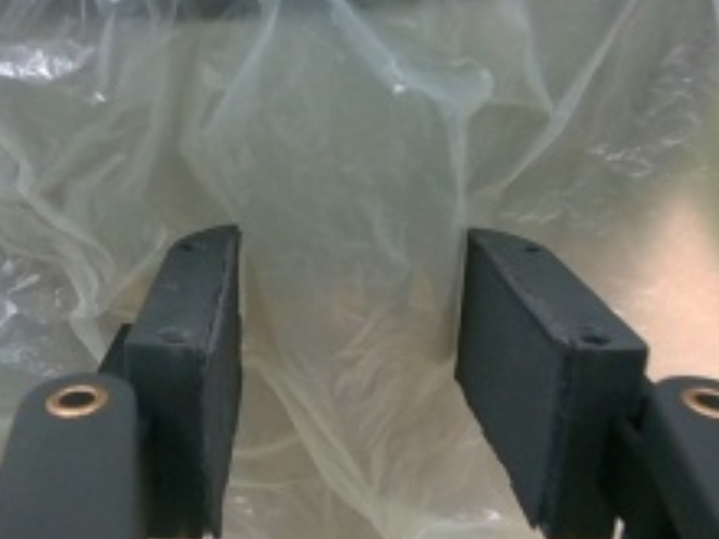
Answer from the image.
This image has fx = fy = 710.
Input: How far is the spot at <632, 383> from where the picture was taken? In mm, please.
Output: About 77 millimetres.
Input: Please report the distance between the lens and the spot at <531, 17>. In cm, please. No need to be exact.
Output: Close to 10 centimetres.
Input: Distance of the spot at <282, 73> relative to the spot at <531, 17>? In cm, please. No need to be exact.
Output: Looks like 4 centimetres.
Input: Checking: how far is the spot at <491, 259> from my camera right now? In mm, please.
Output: Its depth is about 95 millimetres.
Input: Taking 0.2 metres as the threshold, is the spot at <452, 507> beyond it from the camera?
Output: No.
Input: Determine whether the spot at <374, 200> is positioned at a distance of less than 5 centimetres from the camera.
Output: No.
